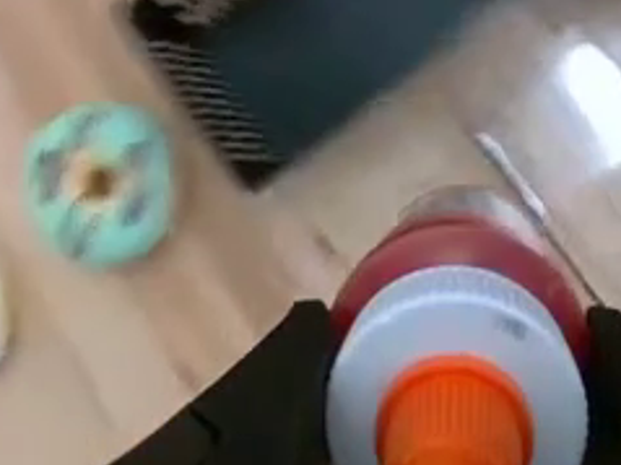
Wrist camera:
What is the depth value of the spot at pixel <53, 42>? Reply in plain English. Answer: Estimated at 46.9 centimetres.
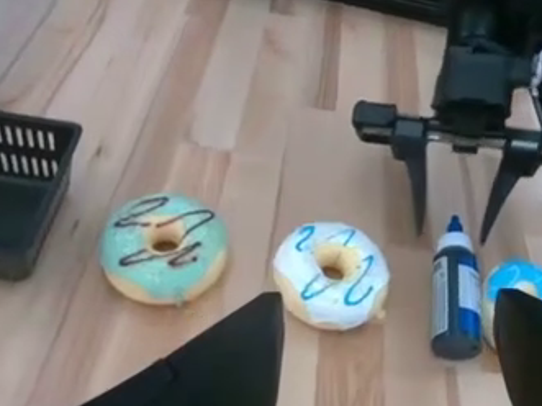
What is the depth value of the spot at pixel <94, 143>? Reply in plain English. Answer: Estimated at 45.7 centimetres.
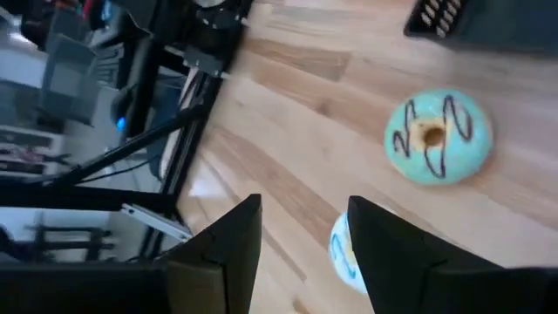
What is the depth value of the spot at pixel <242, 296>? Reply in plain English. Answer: Estimated at 7.9 centimetres.
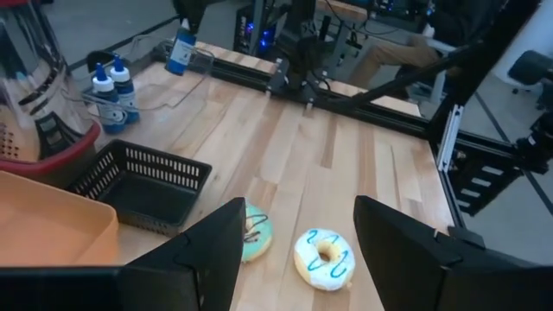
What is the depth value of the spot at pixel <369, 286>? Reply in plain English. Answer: Estimated at 37.6 centimetres.
